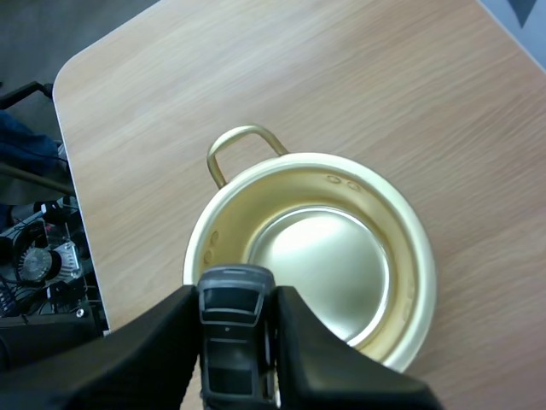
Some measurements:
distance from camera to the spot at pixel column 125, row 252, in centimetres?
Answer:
32.8 cm
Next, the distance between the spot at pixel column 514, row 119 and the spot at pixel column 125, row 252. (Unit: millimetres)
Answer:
362 mm
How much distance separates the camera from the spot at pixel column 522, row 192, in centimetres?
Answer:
24.5 cm
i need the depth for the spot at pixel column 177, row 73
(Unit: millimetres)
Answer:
357 mm
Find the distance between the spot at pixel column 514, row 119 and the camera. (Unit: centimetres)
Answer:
25.7 cm
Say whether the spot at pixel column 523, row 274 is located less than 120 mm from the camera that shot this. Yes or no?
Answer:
no
